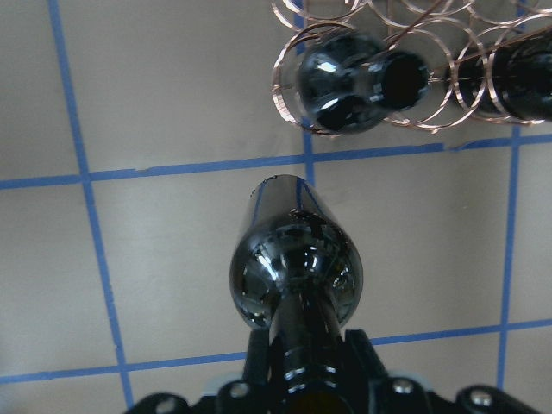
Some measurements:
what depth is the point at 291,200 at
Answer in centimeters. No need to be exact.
23 cm
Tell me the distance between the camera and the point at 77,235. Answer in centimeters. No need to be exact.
45 cm
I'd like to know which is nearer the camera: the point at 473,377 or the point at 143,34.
the point at 143,34
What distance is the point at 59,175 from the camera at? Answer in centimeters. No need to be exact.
43 cm
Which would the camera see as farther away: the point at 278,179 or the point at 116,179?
the point at 116,179
